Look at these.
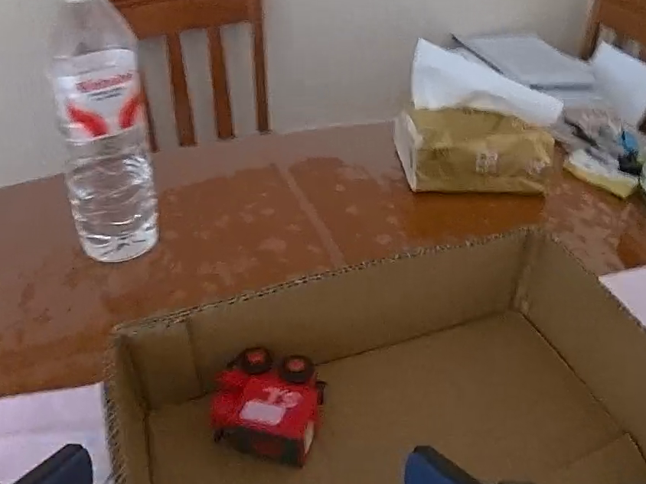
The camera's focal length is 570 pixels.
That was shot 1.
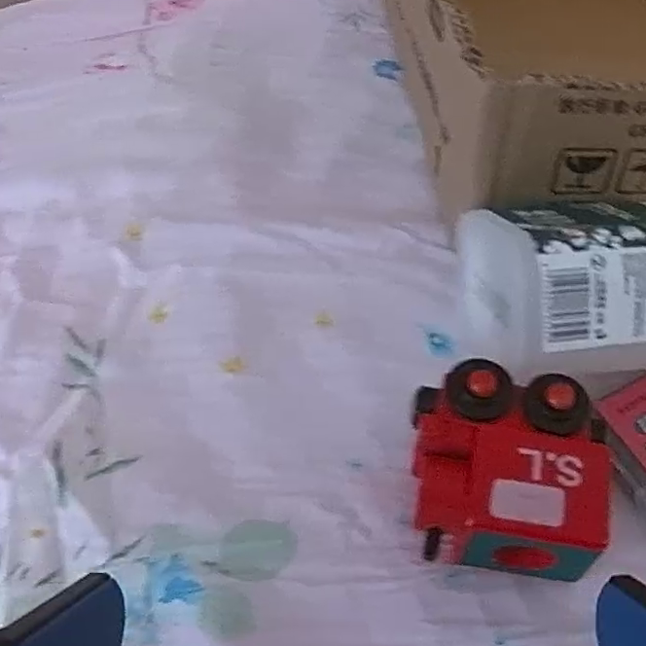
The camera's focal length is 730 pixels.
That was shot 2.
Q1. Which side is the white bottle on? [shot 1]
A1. Left

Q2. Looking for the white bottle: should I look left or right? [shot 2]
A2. Right

